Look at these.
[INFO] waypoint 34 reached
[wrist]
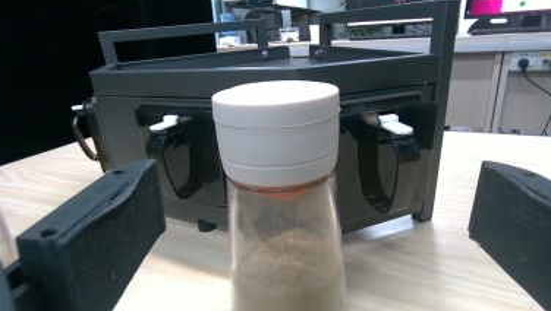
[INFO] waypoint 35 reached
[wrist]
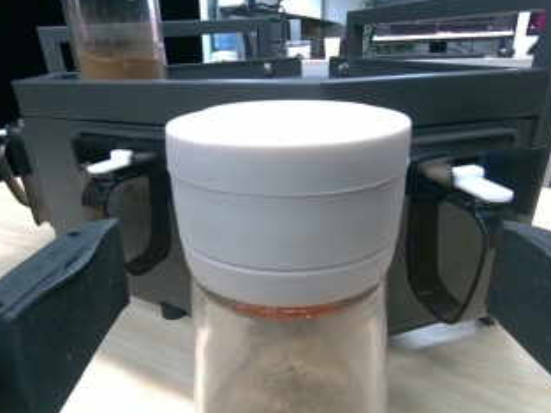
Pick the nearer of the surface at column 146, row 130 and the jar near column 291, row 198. the jar near column 291, row 198
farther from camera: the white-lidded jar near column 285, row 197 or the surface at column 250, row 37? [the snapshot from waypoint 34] the surface at column 250, row 37
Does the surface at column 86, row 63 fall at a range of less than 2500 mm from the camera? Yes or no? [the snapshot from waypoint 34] yes
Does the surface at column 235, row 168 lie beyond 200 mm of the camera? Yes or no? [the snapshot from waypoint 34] no
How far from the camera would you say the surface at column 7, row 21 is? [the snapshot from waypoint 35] 1324 mm
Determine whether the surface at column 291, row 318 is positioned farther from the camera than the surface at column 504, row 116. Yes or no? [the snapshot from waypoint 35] no
